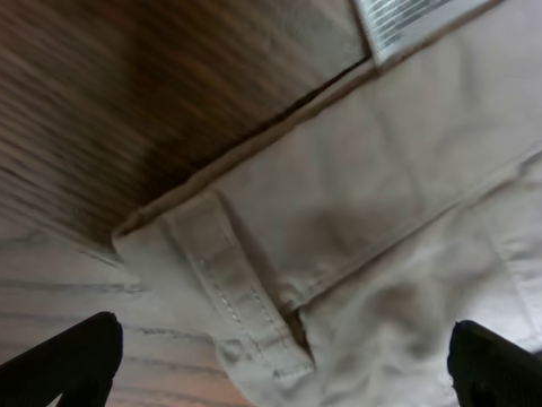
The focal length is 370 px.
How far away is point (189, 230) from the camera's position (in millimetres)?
100

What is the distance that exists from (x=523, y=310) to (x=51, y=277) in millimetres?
164

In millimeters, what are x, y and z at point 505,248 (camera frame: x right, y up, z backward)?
(80, -15, -121)

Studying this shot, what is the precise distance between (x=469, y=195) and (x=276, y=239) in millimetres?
62

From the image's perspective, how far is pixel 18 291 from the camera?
11.1 cm

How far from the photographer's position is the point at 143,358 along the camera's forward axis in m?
0.127

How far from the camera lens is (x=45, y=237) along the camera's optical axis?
10.5 centimetres

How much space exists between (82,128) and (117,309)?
2.26 inches

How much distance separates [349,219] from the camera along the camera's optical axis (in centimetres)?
10.8

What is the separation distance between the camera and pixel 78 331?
8.1cm

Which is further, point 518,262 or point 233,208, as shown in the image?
point 518,262

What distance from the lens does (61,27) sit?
84mm

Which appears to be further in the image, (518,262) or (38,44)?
(518,262)

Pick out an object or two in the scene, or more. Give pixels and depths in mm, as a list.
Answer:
- white label (411, 17): 90 mm

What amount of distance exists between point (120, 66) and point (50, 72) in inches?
0.63

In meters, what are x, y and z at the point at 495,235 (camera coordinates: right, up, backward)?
(0.075, -0.011, -0.119)

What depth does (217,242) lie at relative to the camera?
10.2 centimetres
